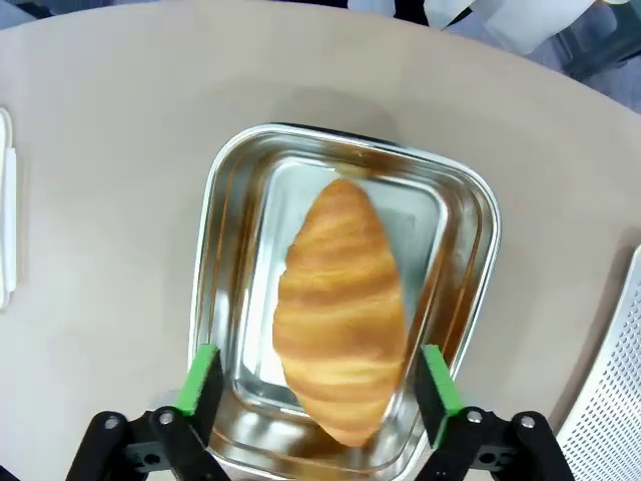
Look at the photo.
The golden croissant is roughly 7 centimetres across.
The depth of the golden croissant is 16 centimetres.
